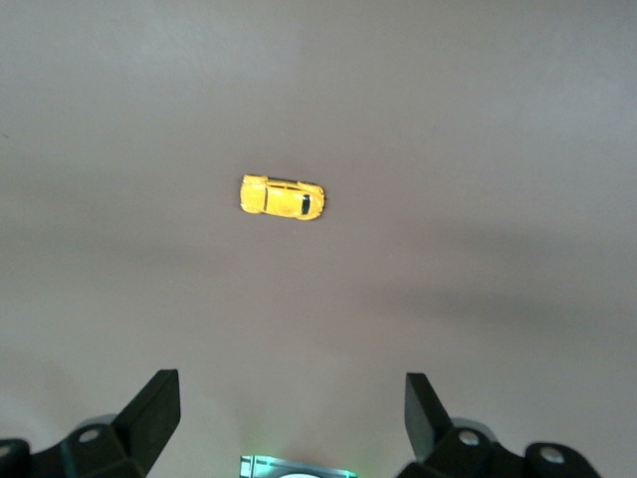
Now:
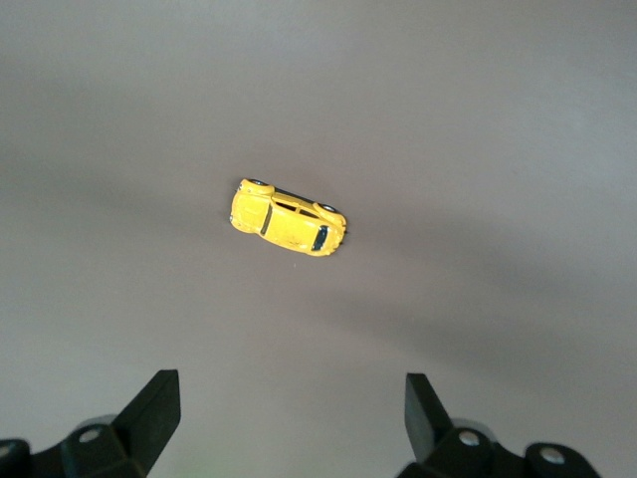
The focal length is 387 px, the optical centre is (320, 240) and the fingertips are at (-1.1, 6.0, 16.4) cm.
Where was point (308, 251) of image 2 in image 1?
[299, 216]
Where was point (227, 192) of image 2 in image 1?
[234, 187]
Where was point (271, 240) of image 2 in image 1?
[271, 212]
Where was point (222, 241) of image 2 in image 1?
[236, 224]
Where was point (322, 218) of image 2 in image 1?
[304, 190]
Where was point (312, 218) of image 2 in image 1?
[296, 191]
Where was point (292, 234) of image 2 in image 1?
[285, 204]
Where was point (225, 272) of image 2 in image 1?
[244, 247]
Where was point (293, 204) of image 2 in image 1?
[281, 184]
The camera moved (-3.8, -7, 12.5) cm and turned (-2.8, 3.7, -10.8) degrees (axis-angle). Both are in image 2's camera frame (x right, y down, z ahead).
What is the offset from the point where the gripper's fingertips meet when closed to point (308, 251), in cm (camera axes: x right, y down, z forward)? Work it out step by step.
Match in image 1: (299, 216)
Lens distortion: small
Without the rotation = (299, 216) rotated by (2.8, -3.7, 10.8) degrees = (281, 191)
Disparity in y = 191 - 251 = -60 px
Pixels from centre = 191 - 240 = -49 px
Depth = (focal length × move down - pixels from centre × move ahead) / disparity = (387 × (-7) - (-49) × 12.5) / (-60) = (-2709 - (-612.5)) / (-60) = -2096.5 / (-60) = 34.9 cm
Right of the camera = (x - centre x) × depth / focal length = (308 - 320) × 34.9 / 387 = -1.1 cm
Down from the camera = (y - centre y) × depth / focal length = (251 - 240) × 34.9 / 387 = 1.0 cm
From the fingertips = (right, down, depth) - fingertips = (-1.1, 1.0, 34.9) - (-1.1, 6.0, 16.4) = (0.0, -5.0, 18.5) cm
Is that point where the fingertips would close? no
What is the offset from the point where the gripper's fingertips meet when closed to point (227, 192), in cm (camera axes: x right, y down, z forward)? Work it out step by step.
Match in image 1: (234, 187)
Lens distortion: small
Without the rotation = (234, 187) rotated by (2.8, -3.7, 10.8) degrees = (220, 149)
Disparity in y = 149 - 192 = -43 px
Pixels from centre = 149 - 240 = -91 px
Depth = (focal length × move down - pixels from centre × move ahead) / disparity = (387 × (-7) - (-91) × 12.5) / (-43) = (-2709 - (-1137.5)) / (-43) = -1571.5 / (-43) = 36.5 cm
Right of the camera = (x - centre x) × depth / focal length = (227 - 320) × 36.5 / 387 = -8.8 cm
Down from the camera = (y - centre y) × depth / focal length = (192 - 240) × 36.5 / 387 = -4.5 cm
From the fingertips = (right, down, depth) - fingertips = (-8.8, -4.5, 36.5) - (-1.1, 6.0, 16.4) = (-7.7, -10.5, 20.1) cm
Is that point where the fingertips would close? no
